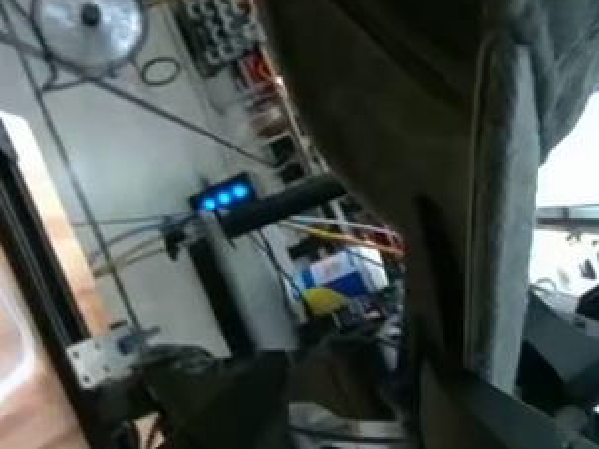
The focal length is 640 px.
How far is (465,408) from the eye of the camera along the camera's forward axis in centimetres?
8.2

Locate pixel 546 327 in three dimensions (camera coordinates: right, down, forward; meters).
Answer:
(0.088, 0.037, 0.224)

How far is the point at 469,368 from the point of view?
10.4 centimetres

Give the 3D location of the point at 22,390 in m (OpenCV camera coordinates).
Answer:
(-0.288, 0.174, 0.656)

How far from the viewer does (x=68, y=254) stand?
87.3 centimetres

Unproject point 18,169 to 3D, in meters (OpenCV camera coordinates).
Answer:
(-0.367, -0.071, 0.844)

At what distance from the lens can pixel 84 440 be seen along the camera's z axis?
28.04 inches

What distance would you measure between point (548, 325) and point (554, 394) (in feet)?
0.080

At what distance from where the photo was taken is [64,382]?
0.731 m

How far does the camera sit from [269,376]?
9.3cm

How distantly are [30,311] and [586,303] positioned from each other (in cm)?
65.5

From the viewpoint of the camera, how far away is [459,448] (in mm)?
85

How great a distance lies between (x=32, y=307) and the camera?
0.742m

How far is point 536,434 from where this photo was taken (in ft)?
0.241
